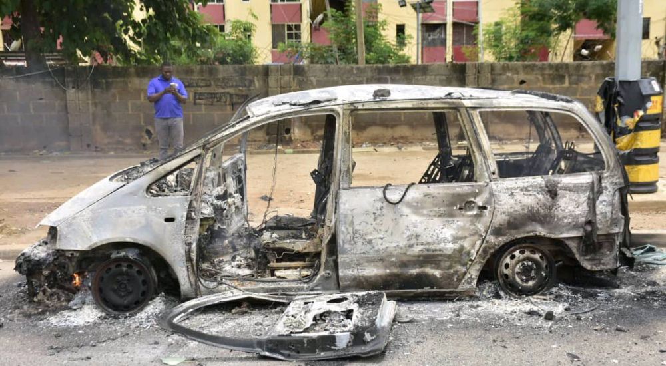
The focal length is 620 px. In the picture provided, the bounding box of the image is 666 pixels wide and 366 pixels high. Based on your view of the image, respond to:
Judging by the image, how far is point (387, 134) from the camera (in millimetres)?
13391

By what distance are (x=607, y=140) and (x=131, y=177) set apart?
12.1 feet

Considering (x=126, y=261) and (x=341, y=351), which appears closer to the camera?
(x=341, y=351)

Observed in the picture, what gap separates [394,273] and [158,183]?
199cm

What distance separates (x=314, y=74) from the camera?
13438 mm

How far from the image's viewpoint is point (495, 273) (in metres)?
4.82

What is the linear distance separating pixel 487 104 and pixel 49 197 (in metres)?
6.61

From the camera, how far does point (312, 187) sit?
29.3ft

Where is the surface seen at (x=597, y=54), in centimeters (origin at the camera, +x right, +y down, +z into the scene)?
(1254, -612, 2961)

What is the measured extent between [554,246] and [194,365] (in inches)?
111

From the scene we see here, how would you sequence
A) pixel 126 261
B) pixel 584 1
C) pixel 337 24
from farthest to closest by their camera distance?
1. pixel 584 1
2. pixel 337 24
3. pixel 126 261

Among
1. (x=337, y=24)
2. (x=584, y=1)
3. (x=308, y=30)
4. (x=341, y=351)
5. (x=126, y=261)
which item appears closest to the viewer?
(x=341, y=351)

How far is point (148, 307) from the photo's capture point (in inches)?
187

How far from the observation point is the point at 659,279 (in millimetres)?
5496

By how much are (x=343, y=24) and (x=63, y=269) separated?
44.6 ft

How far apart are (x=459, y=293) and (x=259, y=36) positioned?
29604mm

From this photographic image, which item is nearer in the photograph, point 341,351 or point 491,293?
point 341,351

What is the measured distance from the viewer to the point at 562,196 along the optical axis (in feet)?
15.4

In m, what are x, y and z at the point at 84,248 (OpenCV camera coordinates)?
(-1.80, 0.47, 4.51)

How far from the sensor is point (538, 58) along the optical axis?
18734 mm

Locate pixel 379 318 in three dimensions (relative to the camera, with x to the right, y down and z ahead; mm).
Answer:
(312, 901, 4145)

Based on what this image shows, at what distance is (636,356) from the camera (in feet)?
13.0

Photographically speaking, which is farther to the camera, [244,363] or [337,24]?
[337,24]
